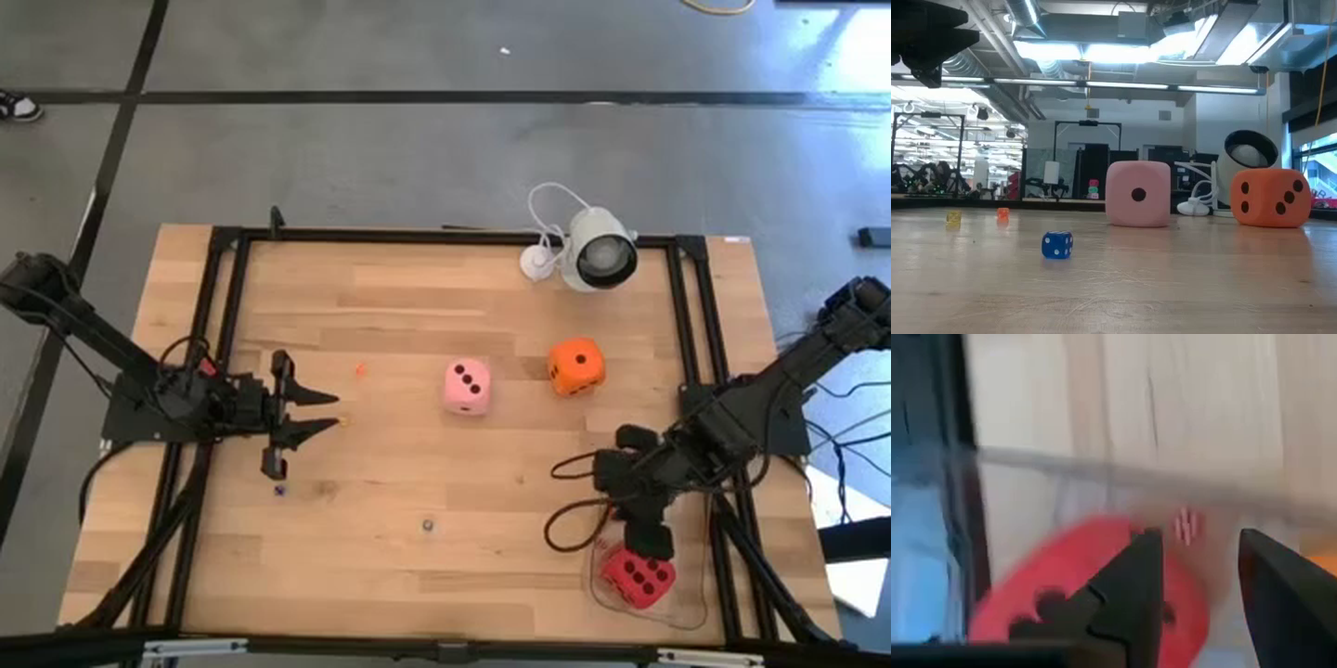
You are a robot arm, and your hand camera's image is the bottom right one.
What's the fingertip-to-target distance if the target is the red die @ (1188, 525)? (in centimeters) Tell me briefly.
About 13.6 centimetres straight-line.

